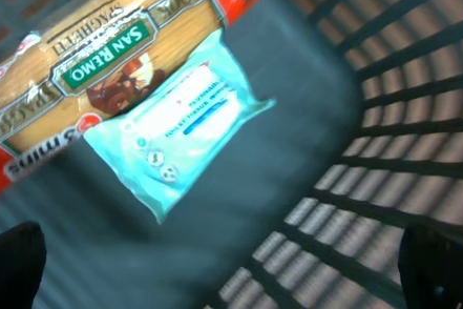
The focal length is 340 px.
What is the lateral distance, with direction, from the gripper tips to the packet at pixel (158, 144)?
That's 43 millimetres left.
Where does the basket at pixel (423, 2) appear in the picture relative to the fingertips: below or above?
The basket at pixel (423, 2) appears above the fingertips in the picture.
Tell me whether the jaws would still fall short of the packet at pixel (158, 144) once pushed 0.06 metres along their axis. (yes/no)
Yes.
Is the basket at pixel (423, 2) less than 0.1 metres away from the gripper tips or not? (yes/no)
No.
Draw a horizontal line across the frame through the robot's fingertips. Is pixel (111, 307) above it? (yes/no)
No.
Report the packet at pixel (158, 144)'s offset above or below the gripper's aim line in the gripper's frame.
It's 56 millimetres down.
